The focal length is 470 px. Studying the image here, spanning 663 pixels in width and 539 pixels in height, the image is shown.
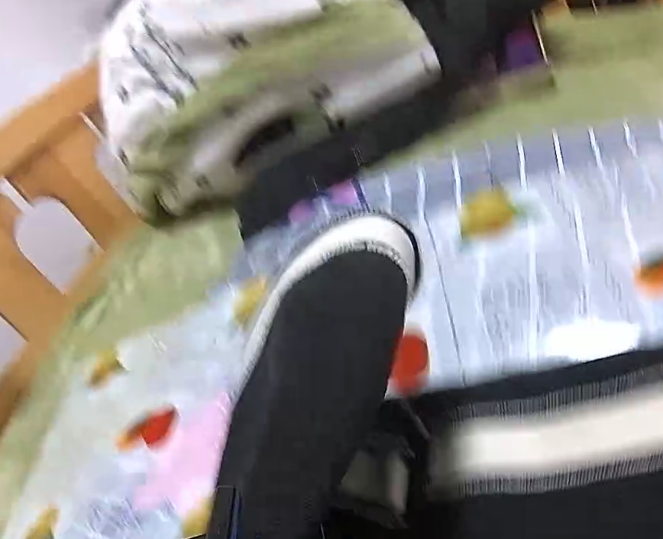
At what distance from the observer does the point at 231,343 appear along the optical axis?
18.57 inches

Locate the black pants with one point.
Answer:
(318, 382)

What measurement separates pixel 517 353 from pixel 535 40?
57.9 centimetres

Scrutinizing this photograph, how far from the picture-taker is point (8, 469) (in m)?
0.49

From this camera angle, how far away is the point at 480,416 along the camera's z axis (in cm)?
26.2

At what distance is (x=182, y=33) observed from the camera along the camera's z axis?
0.61 metres

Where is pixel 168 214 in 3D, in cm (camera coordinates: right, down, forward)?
(-33.0, -12.3, 93.3)

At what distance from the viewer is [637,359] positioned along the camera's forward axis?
0.765 feet

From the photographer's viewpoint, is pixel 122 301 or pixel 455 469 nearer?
pixel 455 469

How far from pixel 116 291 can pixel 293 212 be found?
1.215 ft

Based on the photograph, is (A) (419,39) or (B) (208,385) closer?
(B) (208,385)

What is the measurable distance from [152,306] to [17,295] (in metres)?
0.29

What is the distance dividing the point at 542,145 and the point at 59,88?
0.90 metres

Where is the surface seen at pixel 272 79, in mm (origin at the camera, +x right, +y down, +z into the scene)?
(-71, -261, 602)

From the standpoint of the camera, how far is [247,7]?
570mm

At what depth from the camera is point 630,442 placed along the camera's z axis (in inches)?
8.09

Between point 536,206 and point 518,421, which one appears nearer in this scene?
point 518,421

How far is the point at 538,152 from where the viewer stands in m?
0.48
